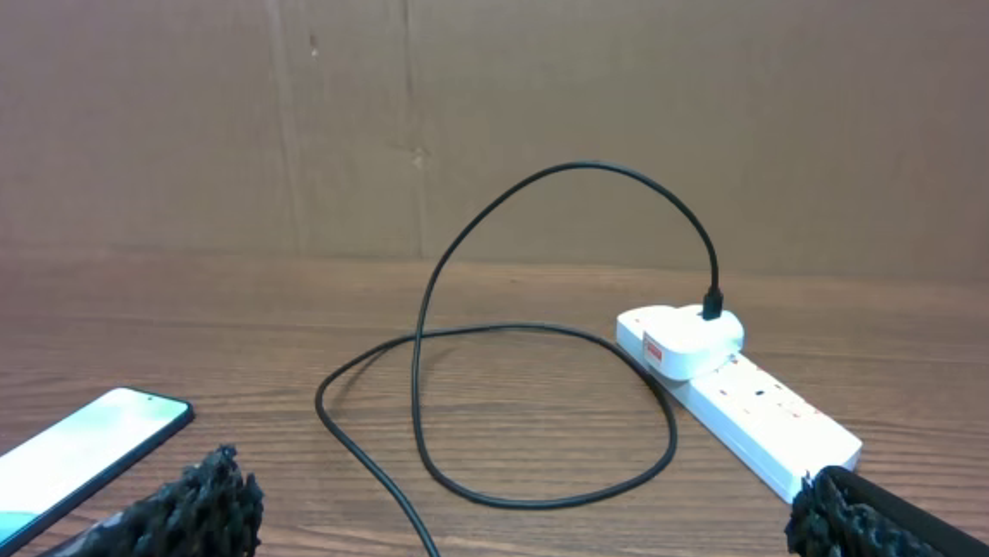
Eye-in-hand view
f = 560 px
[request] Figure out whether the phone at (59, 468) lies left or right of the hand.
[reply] The phone at (59, 468)? left.
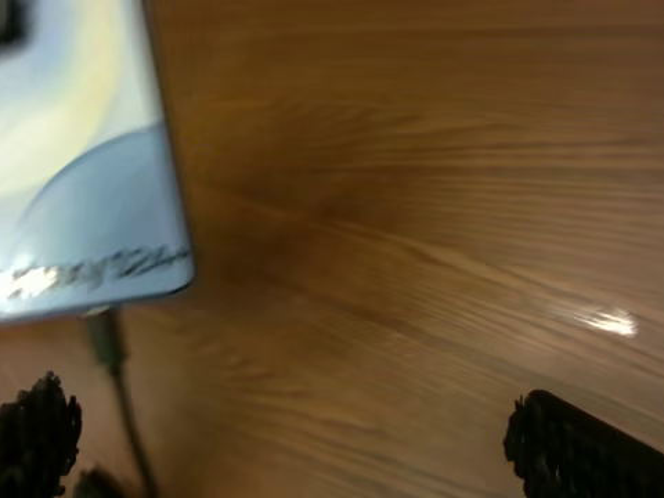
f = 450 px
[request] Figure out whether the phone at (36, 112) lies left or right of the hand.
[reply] The phone at (36, 112)? left.
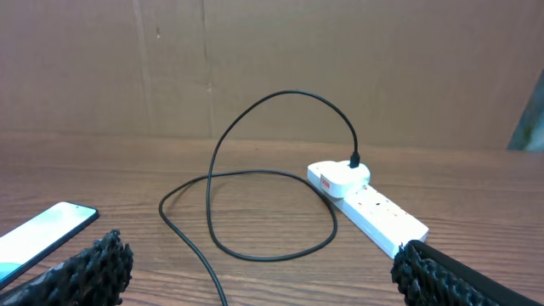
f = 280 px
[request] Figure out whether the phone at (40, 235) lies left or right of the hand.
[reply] The phone at (40, 235)? left.
